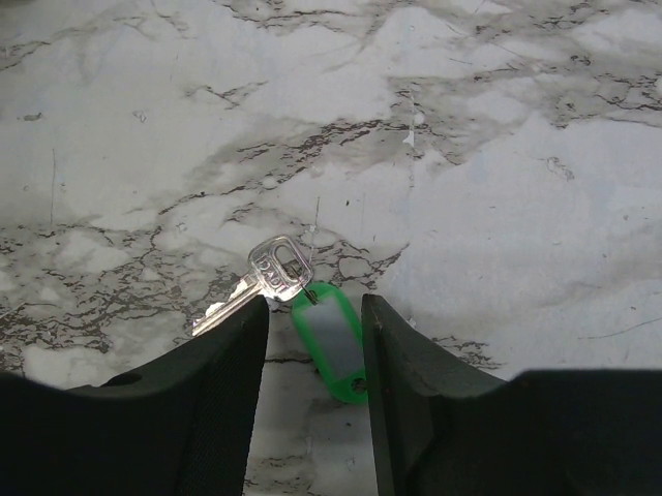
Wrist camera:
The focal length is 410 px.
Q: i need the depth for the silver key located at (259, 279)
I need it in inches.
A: 6
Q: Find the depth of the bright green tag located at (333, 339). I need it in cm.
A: 16
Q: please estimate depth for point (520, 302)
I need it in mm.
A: 158
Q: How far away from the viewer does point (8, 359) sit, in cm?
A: 16
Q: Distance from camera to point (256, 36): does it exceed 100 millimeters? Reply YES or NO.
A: YES
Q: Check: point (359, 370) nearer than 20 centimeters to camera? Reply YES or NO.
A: YES
